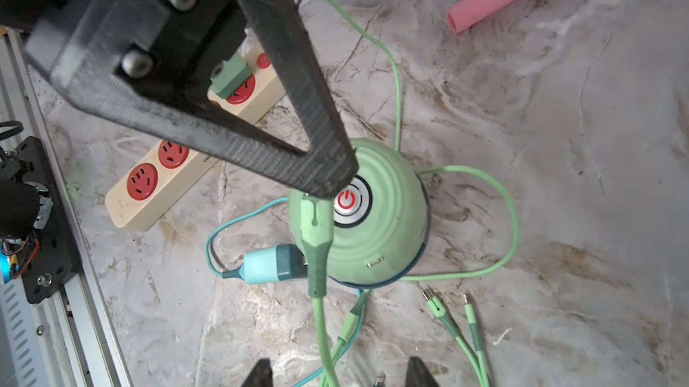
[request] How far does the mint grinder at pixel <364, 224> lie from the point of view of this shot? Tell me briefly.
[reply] I'd estimate 17.0 centimeters.
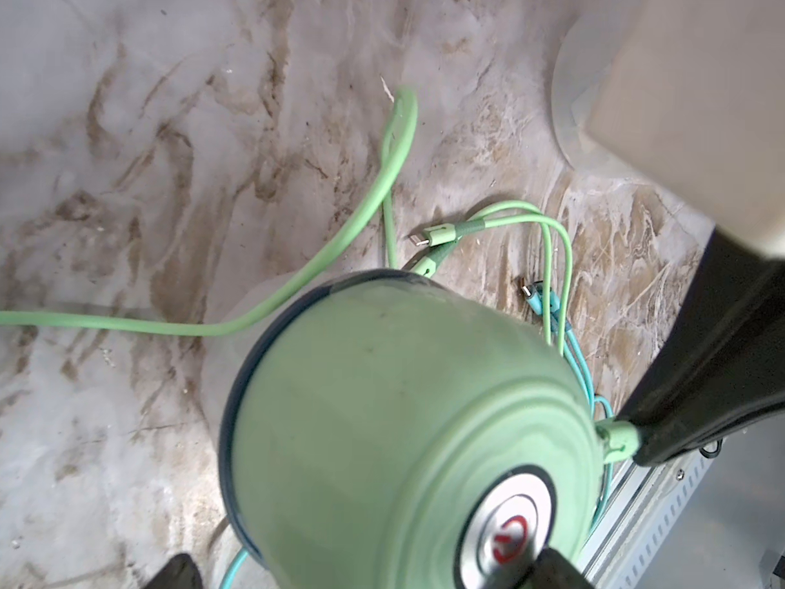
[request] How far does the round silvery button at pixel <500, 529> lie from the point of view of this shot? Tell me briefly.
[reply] I'd estimate 8.2 centimeters.
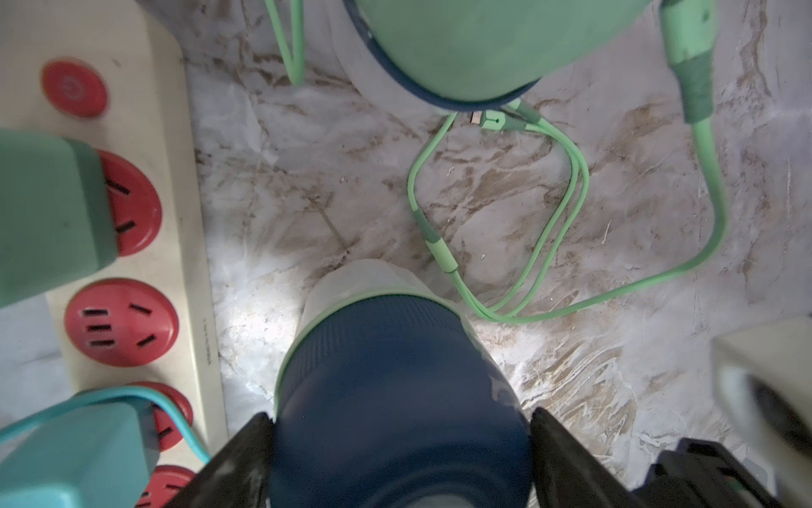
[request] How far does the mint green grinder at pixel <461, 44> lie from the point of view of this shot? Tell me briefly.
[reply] I'd estimate 6.7 centimeters.
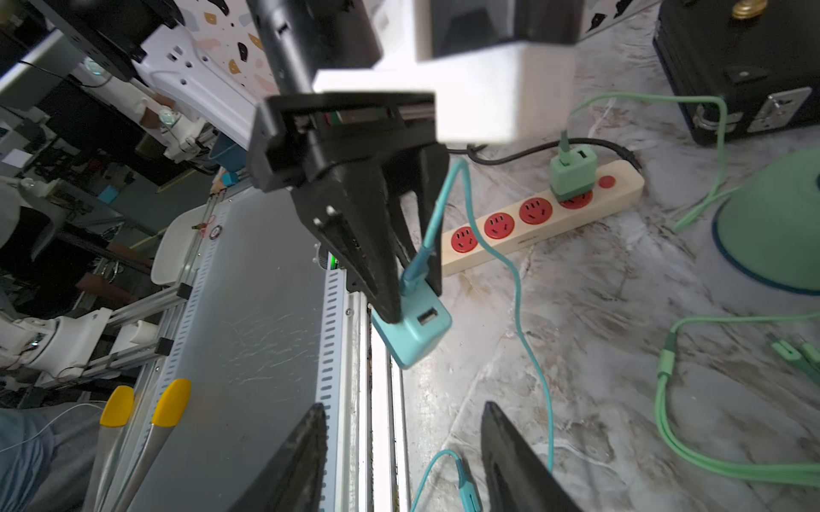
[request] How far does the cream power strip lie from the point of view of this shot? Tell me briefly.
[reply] I'd estimate 34.3 centimeters.
